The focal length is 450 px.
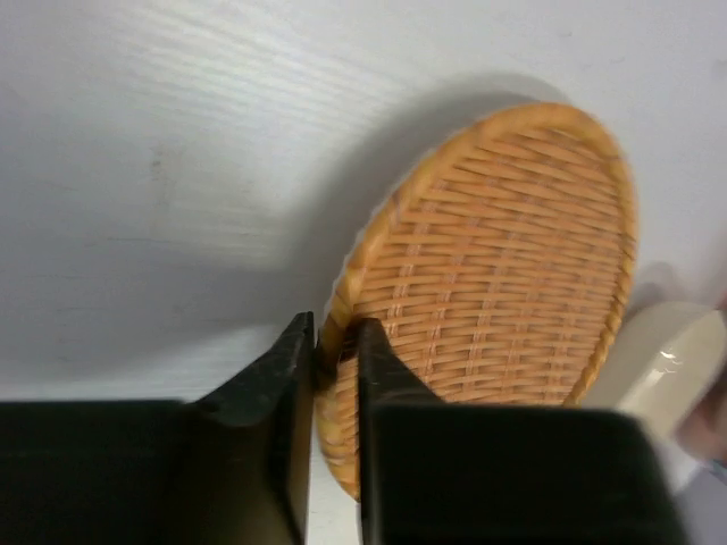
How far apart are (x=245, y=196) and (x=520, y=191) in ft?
0.326

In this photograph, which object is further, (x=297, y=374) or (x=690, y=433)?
(x=690, y=433)

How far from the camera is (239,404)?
0.250 ft

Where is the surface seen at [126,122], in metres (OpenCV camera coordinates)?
(-0.055, -0.037, 0.107)

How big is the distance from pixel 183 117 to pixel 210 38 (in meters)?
0.020

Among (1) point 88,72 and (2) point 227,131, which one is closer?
(1) point 88,72

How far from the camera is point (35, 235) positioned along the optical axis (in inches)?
4.23

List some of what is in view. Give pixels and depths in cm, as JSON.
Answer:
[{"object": "orange woven plate", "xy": [500, 261], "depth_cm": 17.4}]

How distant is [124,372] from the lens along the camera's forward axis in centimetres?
13.5

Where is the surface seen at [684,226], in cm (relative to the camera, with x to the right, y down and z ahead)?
(21.8, -3.3, 29.2)

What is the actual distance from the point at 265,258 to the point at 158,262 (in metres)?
0.032

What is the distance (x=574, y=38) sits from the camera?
0.553ft

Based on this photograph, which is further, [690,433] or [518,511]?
[690,433]

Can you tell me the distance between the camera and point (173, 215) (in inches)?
4.80

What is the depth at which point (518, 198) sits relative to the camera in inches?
6.50

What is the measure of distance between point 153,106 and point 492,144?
102 millimetres

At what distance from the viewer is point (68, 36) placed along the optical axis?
95 mm

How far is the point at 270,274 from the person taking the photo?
0.480 feet
